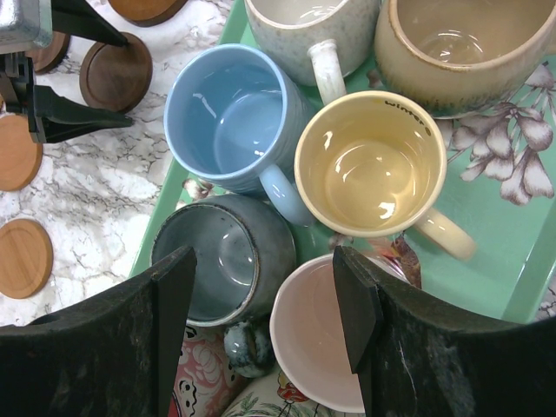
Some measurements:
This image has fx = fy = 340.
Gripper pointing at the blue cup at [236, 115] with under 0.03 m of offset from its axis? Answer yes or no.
no
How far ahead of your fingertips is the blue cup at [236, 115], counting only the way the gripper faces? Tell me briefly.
Approximately 0.177 m.
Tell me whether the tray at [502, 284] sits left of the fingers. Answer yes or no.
no
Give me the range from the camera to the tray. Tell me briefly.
The depth is 0.249 m.
